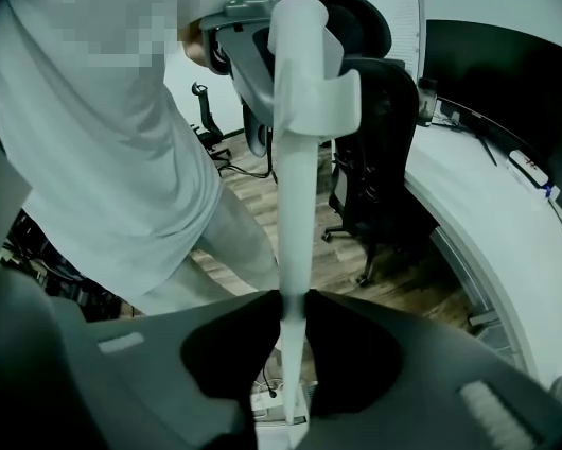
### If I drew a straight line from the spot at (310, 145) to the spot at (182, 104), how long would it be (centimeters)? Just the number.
338.7

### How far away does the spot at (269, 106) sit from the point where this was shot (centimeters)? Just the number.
6.9

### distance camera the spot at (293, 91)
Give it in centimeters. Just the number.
5.7

